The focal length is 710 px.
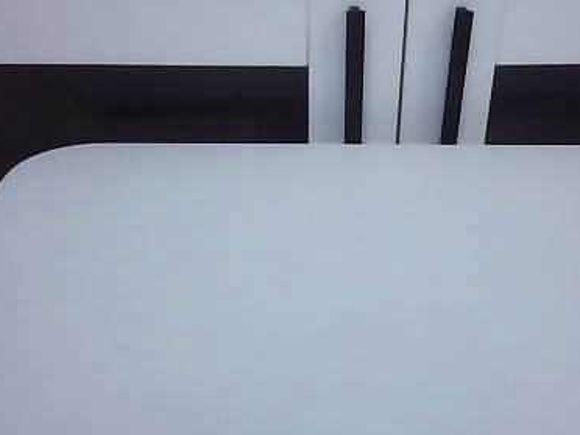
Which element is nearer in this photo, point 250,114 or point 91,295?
point 91,295

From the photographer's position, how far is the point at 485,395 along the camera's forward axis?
0.280 m

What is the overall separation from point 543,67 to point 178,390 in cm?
38.1

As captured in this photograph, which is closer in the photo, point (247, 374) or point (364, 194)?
point (247, 374)

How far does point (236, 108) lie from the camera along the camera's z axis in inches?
21.15

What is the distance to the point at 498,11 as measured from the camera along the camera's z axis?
1.647 feet

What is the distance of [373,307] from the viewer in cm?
33.3

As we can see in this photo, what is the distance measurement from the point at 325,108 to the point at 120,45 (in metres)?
0.151

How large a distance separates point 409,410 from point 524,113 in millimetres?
340

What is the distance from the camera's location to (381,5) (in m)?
0.499

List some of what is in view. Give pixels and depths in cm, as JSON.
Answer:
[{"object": "table", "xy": [357, 320], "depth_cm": 32.5}]

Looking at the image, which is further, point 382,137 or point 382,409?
point 382,137

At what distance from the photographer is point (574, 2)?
0.499 metres

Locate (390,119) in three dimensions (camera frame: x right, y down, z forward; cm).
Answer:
(7.7, -7.6, 54.2)

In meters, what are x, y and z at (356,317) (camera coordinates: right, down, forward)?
(0.031, 0.046, 0.326)

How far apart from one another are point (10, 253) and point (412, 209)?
220mm

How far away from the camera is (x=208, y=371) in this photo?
29.7cm

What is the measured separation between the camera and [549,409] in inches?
10.68
